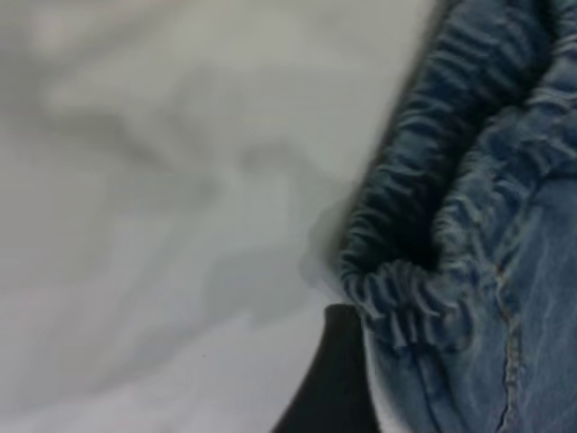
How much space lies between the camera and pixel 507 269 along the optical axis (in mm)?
219

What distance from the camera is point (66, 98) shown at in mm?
132

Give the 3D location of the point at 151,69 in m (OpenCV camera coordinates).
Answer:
(-0.037, -0.039, 0.142)

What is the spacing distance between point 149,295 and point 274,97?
0.224 feet

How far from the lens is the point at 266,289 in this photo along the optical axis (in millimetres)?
182

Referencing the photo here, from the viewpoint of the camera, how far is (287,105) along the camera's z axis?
0.548 feet

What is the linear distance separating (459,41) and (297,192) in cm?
7.9

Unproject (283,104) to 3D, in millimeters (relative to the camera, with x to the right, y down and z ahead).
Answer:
(-3, -36, 166)

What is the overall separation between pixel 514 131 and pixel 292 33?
9.0 cm

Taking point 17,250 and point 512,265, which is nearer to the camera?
point 17,250

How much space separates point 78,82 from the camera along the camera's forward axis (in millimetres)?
133

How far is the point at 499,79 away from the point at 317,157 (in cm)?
7.5

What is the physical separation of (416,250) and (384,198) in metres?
0.022

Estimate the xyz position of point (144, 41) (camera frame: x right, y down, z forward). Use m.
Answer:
(-0.037, -0.045, 0.139)

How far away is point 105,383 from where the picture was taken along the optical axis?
0.158m

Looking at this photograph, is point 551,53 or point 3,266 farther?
point 551,53

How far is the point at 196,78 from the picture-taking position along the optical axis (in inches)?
5.87

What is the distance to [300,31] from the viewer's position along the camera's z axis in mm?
163

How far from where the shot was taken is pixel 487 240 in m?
0.202

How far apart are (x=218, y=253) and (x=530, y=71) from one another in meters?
0.129

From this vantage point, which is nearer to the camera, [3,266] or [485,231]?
[3,266]
